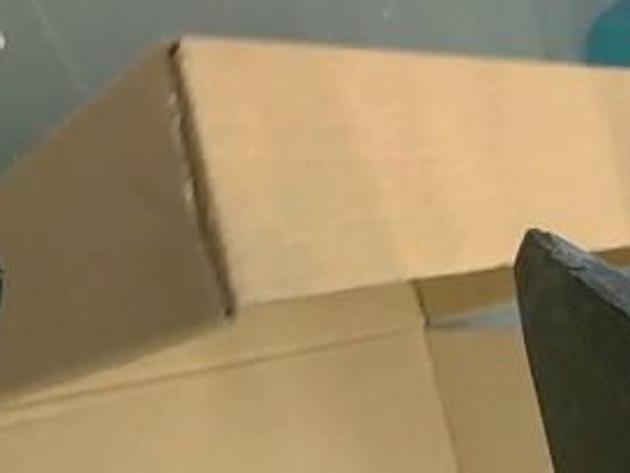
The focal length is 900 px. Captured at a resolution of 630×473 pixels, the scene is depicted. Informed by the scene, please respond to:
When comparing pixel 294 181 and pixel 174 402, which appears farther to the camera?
pixel 174 402

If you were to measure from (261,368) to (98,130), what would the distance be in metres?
0.215

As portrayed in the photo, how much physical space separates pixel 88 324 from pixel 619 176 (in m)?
0.174

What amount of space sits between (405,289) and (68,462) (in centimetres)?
20.5

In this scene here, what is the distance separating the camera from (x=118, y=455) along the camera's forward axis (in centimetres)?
35.0

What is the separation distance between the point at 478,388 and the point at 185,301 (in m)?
0.325

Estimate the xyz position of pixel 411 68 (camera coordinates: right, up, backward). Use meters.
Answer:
(0.025, 0.045, -0.238)

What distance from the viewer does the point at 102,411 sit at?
1.147 feet

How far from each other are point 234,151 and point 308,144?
0.071 ft

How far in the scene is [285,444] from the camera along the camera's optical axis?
0.402 metres

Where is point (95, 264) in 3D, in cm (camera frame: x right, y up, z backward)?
(-5.2, -0.6, -21.3)

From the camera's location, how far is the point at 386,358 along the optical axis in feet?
1.496

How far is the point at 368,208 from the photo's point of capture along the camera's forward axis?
8.35 inches

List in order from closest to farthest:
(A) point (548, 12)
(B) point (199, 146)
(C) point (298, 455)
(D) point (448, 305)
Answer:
(B) point (199, 146)
(C) point (298, 455)
(D) point (448, 305)
(A) point (548, 12)

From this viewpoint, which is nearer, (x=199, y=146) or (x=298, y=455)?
(x=199, y=146)

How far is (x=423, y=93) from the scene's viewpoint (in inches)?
9.40

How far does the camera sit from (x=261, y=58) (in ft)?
0.663

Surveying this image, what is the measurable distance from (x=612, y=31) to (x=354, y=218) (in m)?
0.507

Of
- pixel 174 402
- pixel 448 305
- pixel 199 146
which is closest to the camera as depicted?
pixel 199 146

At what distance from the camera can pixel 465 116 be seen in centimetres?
24.8

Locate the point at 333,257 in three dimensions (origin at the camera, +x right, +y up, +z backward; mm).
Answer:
(4, -4, -200)

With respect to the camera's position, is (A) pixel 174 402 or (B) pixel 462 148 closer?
(B) pixel 462 148

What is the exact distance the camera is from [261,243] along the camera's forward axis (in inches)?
7.39
